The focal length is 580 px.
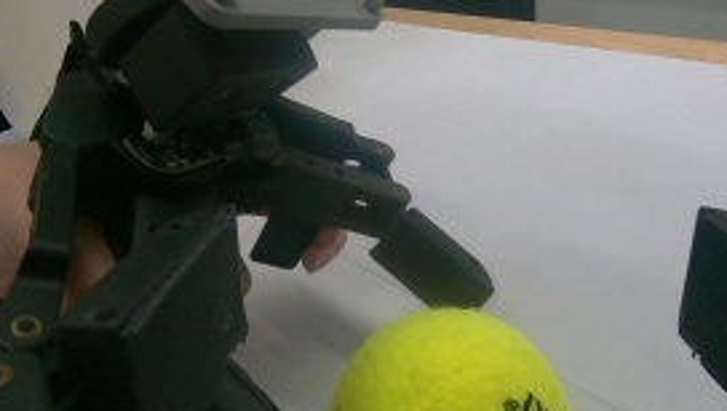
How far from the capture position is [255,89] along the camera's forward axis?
0.508 feet

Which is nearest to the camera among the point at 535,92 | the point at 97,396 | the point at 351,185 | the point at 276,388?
the point at 97,396

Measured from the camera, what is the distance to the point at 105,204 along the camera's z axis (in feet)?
0.534

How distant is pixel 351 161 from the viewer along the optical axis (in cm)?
22.2

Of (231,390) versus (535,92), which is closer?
(231,390)

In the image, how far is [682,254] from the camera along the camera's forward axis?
0.805 feet

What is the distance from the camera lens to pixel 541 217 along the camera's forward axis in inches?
11.43

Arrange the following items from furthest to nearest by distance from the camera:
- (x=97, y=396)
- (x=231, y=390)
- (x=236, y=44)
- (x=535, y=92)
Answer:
(x=535, y=92)
(x=236, y=44)
(x=231, y=390)
(x=97, y=396)

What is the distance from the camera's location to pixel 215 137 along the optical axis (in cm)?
16.7

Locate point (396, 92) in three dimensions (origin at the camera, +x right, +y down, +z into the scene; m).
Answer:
(0.028, -0.091, 0.467)

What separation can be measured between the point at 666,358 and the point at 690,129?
0.599ft

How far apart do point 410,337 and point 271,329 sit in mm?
125

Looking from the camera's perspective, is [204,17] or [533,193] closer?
[204,17]

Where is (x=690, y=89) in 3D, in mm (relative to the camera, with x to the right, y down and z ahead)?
(219, -78, 372)

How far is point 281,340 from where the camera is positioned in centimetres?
25.5

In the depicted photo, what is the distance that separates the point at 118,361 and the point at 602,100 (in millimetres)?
384

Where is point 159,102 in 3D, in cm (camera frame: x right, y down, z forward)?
(-5.0, -2.5, 14.7)

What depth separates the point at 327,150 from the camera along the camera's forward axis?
20.8 cm

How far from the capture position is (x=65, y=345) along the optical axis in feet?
0.211

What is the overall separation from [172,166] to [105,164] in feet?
0.056

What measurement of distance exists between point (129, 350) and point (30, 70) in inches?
15.78

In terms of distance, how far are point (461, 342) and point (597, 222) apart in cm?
16.2

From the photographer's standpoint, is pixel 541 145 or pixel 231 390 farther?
pixel 541 145
